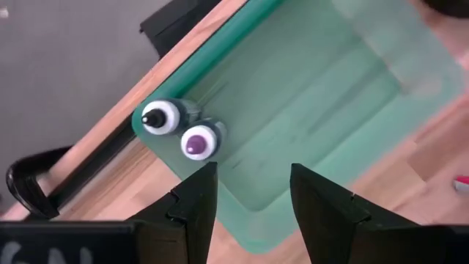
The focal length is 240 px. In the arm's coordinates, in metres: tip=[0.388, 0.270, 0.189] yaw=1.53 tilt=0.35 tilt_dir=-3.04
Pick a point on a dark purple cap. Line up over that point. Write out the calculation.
Dark purple cap: at (196, 145)
Where the gripper would land: (252, 149)
Offset right in the image ≈ -0.044 m
Offset up in the image ≈ 0.010 m
Image right, in the arm's axes = (cos(yaw), sin(yaw)) = (cos(1.53), sin(1.53)) = (0.041, 0.999)
Image up, in the arm's axes = (-sin(yaw), cos(yaw)) = (-0.999, 0.041)
Move = offset right × image right + offset up × image up = -0.044 × (0.041, 0.999) + 0.010 × (-0.999, 0.041) = (-0.012, -0.044) m
Goal = tip + move = (0.388, 0.270) + (-0.012, -0.044) = (0.376, 0.226) m
Length of the move = √((-0.012)² + (-0.044)²) = 0.046 m
Lined up to begin with (within 0.02 m)? 0.046 ≥ 0.02, so no
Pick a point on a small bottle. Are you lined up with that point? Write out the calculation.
Small bottle: at (168, 114)
Where the gripper would land: (252, 149)
Offset right in the image ≈ -0.067 m
Offset up in the image ≈ 0.035 m
Image right, in the arm's axes = (cos(yaw), sin(yaw)) = (cos(1.53), sin(1.53)) = (0.041, 0.999)
Image up, in the arm's axes = (-sin(yaw), cos(yaw)) = (-0.999, 0.041)
Move = offset right × image right + offset up × image up = -0.067 × (0.041, 0.999) + 0.035 × (-0.999, 0.041) = (-0.038, -0.065) m
Goal = tip + move = (0.388, 0.270) + (-0.038, -0.065) = (0.350, 0.205) m
Length of the move = √((-0.038)² + (-0.065)²) = 0.075 m
Lined up (within 0.02 m)? 0.075 ≥ 0.02, so no
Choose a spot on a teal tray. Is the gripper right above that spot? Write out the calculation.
Teal tray: at (318, 103)
Where the gripper would land: (252, 149)
Offset right in the image ≈ 0.077 m
Offset up in the image ≈ 0.053 m
Image right, in the arm's axes = (cos(yaw), sin(yaw)) = (cos(1.53), sin(1.53)) = (0.041, 0.999)
Image up, in the arm's axes = (-sin(yaw), cos(yaw)) = (-0.999, 0.041)
Move = offset right × image right + offset up × image up = 0.077 × (0.041, 0.999) + 0.053 × (-0.999, 0.041) = (-0.050, 0.079) m
Goal = tip + move = (0.388, 0.270) + (-0.050, 0.079) = (0.338, 0.349) m
Length of the move = √((-0.050)² + 0.079²) = 0.093 m
Lined up (within 0.02 m)? 0.093 ≥ 0.02, so no
